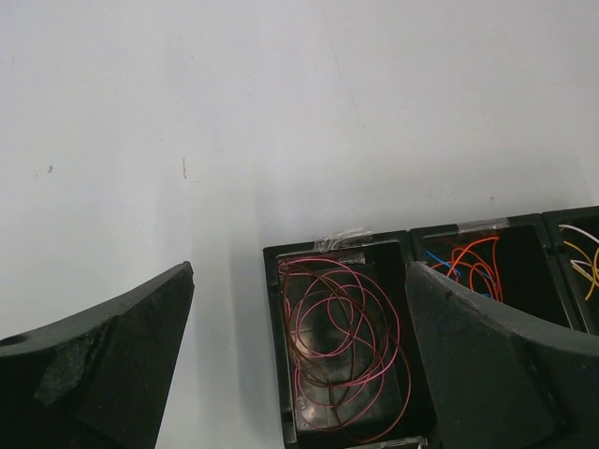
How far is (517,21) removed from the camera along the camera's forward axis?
0.48m

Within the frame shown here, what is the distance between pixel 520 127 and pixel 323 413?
387 millimetres

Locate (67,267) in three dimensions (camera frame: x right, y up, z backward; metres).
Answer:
(-0.228, -0.038, -0.352)

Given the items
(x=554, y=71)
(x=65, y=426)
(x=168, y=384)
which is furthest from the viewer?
(x=554, y=71)

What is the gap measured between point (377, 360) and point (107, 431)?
0.948 ft

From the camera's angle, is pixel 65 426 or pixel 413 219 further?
pixel 413 219

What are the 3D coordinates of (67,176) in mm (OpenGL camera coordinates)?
(-246, 54, -379)

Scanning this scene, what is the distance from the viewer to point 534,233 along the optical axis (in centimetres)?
31.5

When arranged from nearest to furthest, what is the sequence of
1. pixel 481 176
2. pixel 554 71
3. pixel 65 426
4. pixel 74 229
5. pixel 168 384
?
pixel 65 426 → pixel 168 384 → pixel 74 229 → pixel 481 176 → pixel 554 71

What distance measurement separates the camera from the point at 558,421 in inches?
2.53

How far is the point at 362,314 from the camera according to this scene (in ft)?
1.14

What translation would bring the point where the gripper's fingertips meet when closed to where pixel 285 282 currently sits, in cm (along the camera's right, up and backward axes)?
(-1.4, -3.4, -19.4)

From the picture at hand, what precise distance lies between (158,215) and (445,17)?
436 millimetres

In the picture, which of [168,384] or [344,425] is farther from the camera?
[344,425]

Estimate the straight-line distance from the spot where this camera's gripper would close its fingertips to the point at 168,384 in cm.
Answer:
6.2

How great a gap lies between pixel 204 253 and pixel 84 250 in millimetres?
118

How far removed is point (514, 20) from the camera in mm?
478

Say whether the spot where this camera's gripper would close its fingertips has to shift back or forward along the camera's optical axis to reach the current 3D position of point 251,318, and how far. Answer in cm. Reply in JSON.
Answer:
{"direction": "forward", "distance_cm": 19.9}

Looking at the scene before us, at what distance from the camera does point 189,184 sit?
384 millimetres

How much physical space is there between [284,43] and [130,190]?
9.92 inches

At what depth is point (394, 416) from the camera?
12.82 inches

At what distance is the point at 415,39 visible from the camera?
18.05 inches

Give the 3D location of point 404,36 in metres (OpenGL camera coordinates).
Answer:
(0.129, 0.243, -0.460)

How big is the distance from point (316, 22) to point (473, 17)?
0.681 ft

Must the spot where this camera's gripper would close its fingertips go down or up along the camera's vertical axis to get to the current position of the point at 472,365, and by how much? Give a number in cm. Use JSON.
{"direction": "down", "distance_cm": 1.7}

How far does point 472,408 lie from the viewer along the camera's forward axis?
0.09 m

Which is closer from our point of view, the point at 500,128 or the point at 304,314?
the point at 304,314
